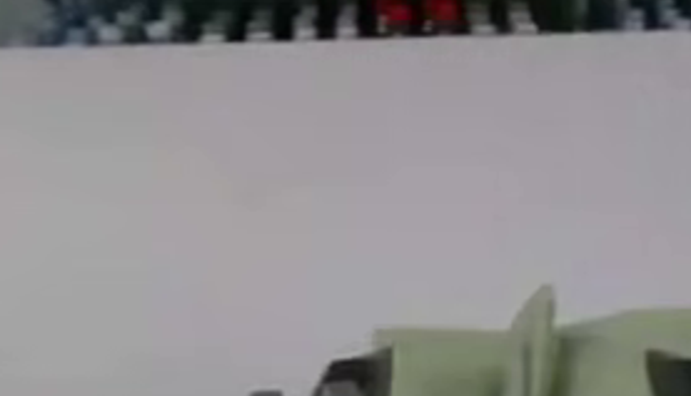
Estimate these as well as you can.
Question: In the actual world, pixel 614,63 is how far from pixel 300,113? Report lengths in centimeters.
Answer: About 22.4cm.

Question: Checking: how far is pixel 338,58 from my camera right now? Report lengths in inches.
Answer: Pixel 338,58 sits about 23.0in away.

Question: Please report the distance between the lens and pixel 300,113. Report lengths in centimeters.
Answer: Around 50.5cm.

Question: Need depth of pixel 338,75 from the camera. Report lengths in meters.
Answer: Roughly 0.555m from the viewpoint.

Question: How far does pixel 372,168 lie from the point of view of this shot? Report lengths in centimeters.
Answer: I'd estimate 43.9cm.

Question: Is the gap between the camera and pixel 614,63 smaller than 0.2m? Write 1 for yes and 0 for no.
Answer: 0

